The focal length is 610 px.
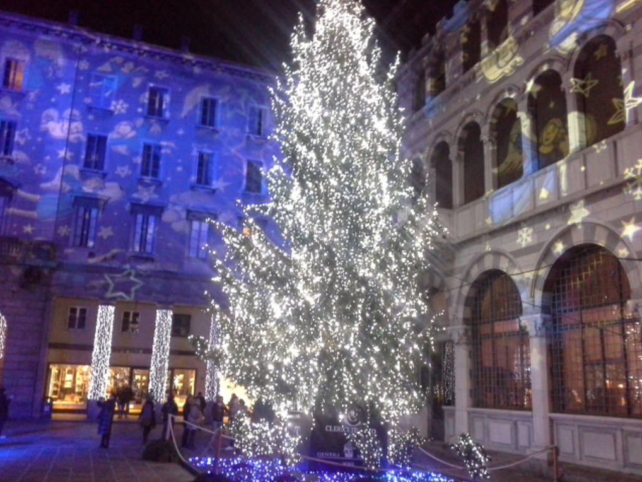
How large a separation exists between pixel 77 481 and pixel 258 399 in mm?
3949

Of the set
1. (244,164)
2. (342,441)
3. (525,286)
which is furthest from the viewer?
(244,164)

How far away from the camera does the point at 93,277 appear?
89.9ft

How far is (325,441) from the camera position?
1185cm

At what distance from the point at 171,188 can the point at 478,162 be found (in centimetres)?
1630

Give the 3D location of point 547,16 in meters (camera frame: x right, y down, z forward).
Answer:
(5.57, -5.52, 14.98)

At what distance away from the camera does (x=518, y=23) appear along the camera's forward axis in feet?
52.6

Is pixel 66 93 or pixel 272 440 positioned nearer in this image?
pixel 272 440

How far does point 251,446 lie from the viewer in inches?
498

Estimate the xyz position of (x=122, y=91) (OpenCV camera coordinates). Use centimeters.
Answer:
(-950, -712, 2906)

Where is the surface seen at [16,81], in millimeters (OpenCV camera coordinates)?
(-13846, -7259, 27641)

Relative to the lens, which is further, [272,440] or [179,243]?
[179,243]

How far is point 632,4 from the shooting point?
496 inches

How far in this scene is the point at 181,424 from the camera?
26.3 metres

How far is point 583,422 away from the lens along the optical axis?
501 inches

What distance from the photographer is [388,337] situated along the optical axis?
12.2 metres

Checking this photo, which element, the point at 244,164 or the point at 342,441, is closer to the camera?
the point at 342,441

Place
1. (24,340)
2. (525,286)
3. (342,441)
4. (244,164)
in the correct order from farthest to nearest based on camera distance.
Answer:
1. (244,164)
2. (24,340)
3. (525,286)
4. (342,441)

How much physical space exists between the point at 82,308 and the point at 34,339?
2.88 m

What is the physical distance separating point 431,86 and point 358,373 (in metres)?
11.6

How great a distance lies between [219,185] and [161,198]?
2.92 m

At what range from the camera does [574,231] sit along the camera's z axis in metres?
13.4

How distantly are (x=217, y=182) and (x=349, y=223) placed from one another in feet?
60.3
